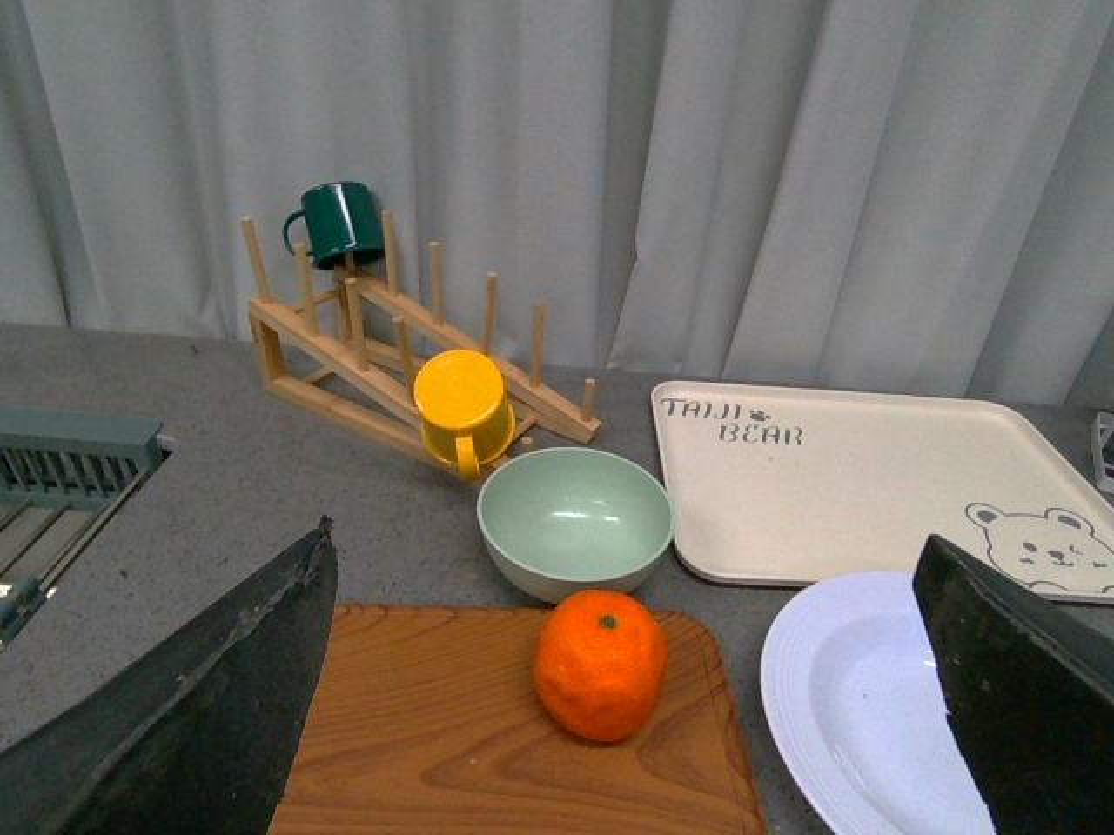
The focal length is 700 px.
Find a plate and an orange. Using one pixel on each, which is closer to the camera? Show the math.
Plate: at (853, 696), depth ≈ 42.1 cm
Orange: at (601, 656), depth ≈ 35.4 cm
Comparison: 35.4 < 42.1
Answer: orange
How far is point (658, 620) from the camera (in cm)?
46.1
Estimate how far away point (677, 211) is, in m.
0.652
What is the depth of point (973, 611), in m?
0.085
